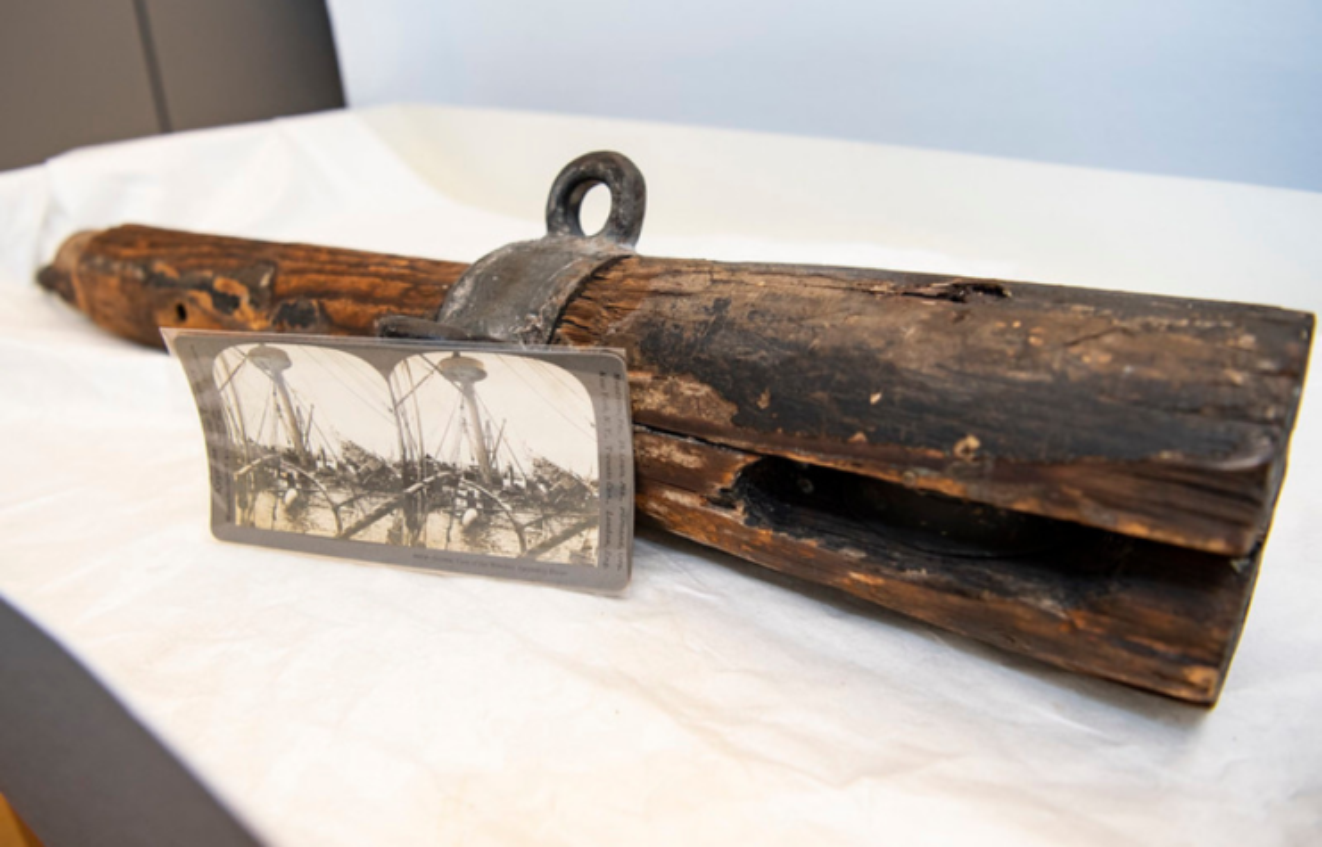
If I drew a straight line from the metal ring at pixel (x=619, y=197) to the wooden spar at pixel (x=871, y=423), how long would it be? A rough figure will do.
0.21 meters
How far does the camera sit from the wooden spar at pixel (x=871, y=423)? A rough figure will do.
0.49 meters
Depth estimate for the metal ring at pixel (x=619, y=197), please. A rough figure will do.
0.64 meters
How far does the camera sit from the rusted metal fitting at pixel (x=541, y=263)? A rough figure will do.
0.61 meters
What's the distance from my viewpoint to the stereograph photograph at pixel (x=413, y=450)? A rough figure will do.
0.58 meters
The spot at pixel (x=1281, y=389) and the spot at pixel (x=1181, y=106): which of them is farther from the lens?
the spot at pixel (x=1181, y=106)
